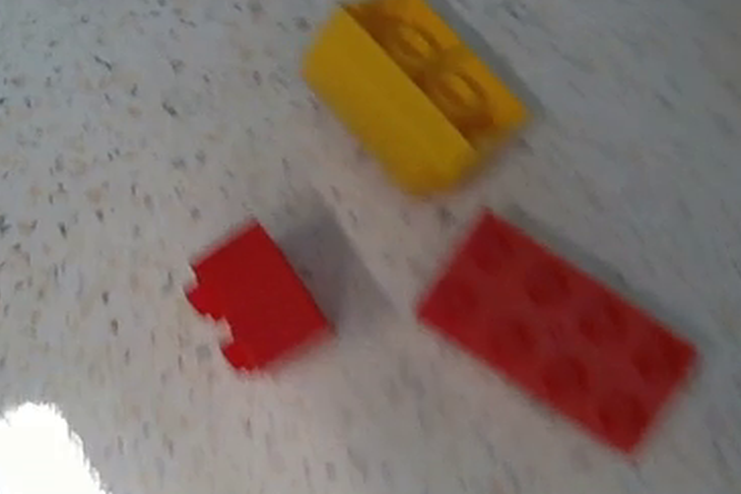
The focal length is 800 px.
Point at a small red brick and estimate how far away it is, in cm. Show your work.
Location: (256, 297)
Edges: (217, 244), (289, 357)
Apparent span = sqrt((289 - 217)**2 + (357 - 244)**2) = 134 px
Actual span ~ 3.1 cm
Depth = focal length * actual span / apparent span = 800 * 3.1 / 134 = 18.5 cm
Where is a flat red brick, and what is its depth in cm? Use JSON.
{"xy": [555, 328], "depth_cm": 19.2}
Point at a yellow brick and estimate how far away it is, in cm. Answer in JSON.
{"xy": [413, 84], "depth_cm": 18.0}
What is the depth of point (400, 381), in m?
0.211
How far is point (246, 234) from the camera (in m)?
0.186
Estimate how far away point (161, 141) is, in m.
0.221
